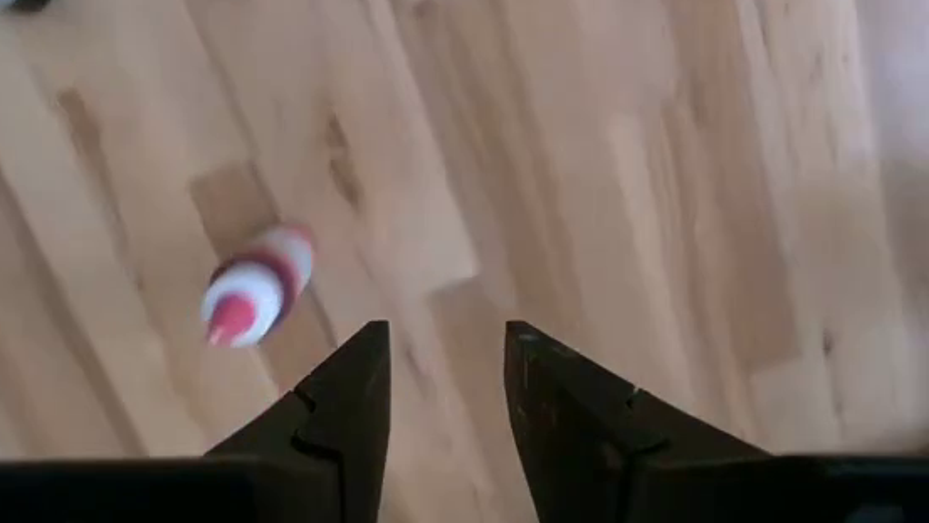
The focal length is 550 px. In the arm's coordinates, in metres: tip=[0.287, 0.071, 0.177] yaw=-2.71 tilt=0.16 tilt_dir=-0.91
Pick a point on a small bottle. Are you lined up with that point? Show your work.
Small bottle: pixel (259, 281)
Spot straight below the gripper: (432, 214)
Error right in the image ≈ -0.067 m
Error up in the image ≈ -0.013 m
Image right, in the arm's axes = (cos(yaw), sin(yaw)) = (cos(-2.71), sin(-2.71)) = (-0.908, -0.418)
Image up, in the arm's axes = (-sin(yaw), cos(yaw)) = (0.418, -0.908)
Move = error right × image right + error up × image up = -0.067 × (-0.908, -0.418) + (-0.013) × (0.418, -0.908) = (0.055, 0.040) m
New position = tip + move = (0.287, 0.071) + (0.055, 0.040) = (0.342, 0.111) m
Distance to move = √(0.055² + 0.040²) = 0.068 m
Lined up (within 0.02 m)? 0.068 ≥ 0.02, so no
